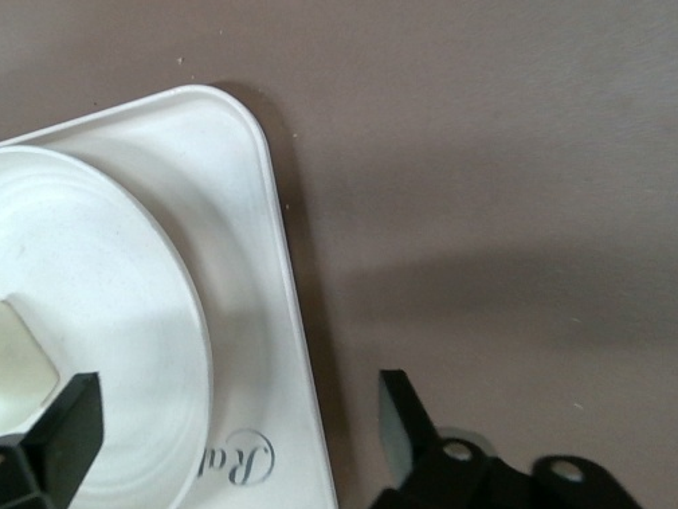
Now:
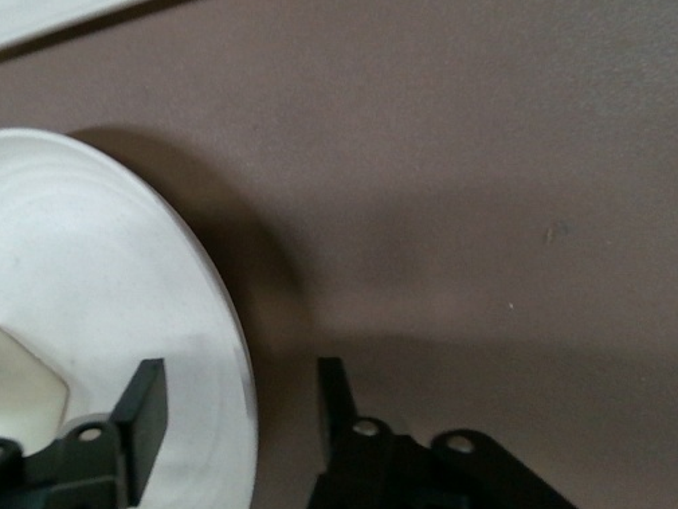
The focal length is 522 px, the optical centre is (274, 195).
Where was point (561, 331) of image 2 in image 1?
out of view
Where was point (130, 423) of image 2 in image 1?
on the gripper
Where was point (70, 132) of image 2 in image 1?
out of view
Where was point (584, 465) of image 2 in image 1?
out of view
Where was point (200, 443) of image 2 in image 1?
out of view
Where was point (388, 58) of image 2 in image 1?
out of view
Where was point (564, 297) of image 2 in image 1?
out of view
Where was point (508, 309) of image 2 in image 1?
out of view
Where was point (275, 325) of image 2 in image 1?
out of view
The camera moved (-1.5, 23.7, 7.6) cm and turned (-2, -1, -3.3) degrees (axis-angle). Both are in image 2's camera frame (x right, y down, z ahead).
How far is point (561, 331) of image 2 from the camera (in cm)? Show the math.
Match in image 1: out of view, so can't triangulate
Depth ≈ 15.0 cm
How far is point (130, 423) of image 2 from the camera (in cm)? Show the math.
Match in image 1: it moves with the camera, so can't triangulate
Depth ≈ 12.2 cm
